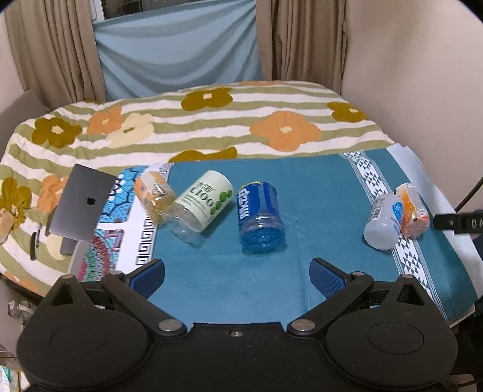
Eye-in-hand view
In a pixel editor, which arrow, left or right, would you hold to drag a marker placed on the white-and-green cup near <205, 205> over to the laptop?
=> Left
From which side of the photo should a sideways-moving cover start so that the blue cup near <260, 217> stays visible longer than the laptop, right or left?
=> Left
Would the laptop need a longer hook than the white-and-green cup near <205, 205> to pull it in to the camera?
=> Yes
